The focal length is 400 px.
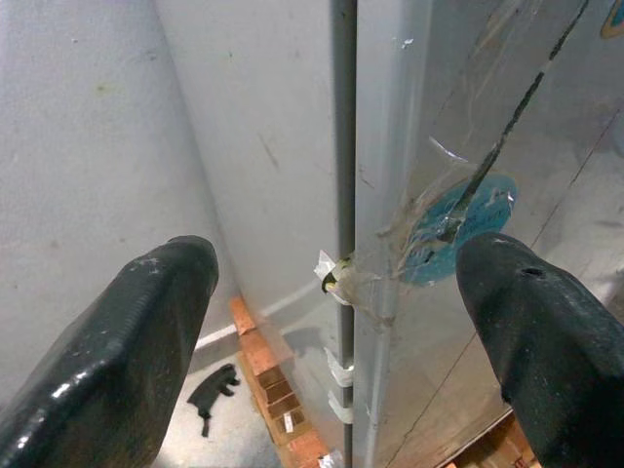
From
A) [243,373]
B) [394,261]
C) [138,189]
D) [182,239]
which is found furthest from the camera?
[243,373]

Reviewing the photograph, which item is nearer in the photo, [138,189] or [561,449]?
[561,449]

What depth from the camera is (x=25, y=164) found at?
0.554 m

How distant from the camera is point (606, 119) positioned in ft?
0.704

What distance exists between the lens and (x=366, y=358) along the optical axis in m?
0.285

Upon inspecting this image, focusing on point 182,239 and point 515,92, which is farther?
point 515,92

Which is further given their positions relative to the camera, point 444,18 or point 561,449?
point 444,18

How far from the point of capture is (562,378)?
0.064m

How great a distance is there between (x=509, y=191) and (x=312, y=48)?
0.123 meters

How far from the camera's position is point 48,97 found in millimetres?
522

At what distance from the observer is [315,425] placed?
2.116 feet

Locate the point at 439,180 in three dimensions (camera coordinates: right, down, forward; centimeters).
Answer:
(5.5, -2.3, 17.3)

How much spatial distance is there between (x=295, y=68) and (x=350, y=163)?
5.4cm

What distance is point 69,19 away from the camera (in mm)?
487

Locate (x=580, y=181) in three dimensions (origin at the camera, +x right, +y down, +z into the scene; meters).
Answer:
(0.167, -0.033, 0.244)

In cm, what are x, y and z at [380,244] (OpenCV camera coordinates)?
(3.3, 0.5, 19.2)

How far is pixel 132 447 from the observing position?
2.44 inches

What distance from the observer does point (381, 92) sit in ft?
0.468

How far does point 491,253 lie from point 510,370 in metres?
0.026

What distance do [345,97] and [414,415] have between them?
32.5cm

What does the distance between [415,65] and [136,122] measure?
55.3cm

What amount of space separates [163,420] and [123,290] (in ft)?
0.084

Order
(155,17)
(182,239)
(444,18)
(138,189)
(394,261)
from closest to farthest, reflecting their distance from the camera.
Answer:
(182,239), (444,18), (394,261), (155,17), (138,189)
